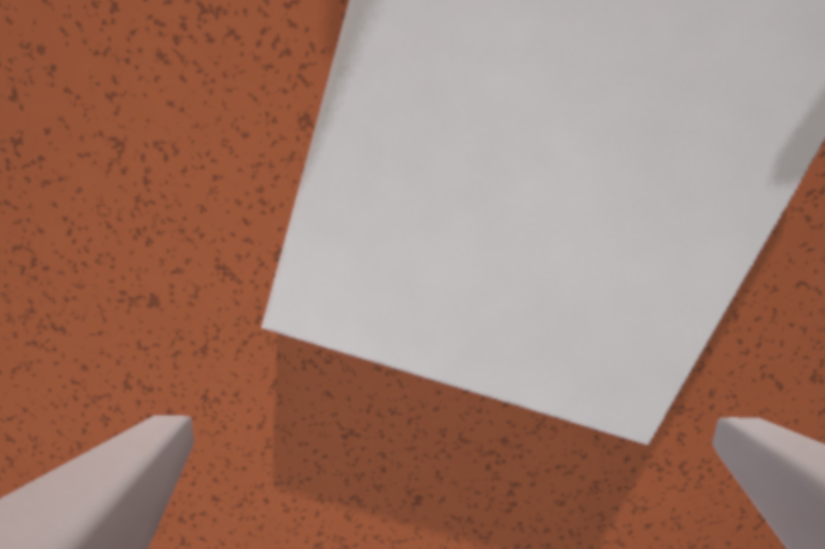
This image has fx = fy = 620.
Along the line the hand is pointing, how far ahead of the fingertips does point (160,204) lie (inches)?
Approximately 2 inches.
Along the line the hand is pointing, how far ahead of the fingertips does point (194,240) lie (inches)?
Approximately 2 inches.
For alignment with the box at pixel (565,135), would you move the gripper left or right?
right
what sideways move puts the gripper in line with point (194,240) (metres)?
About 0.05 metres left.
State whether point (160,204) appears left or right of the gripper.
Going by the photo, left.
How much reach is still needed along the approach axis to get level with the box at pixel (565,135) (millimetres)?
Something like 33 millimetres.
